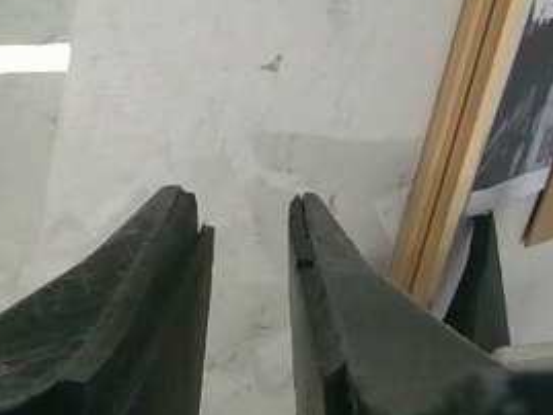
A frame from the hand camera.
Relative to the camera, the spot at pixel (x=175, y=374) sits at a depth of 120 mm.
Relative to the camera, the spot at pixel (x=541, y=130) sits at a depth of 569 mm.
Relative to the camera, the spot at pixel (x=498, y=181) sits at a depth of 544 mm.
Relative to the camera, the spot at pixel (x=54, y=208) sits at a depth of 261 mm.
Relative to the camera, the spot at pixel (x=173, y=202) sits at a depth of 135 mm.
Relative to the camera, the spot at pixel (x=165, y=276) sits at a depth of 110 mm.
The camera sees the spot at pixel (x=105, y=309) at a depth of 93 mm.
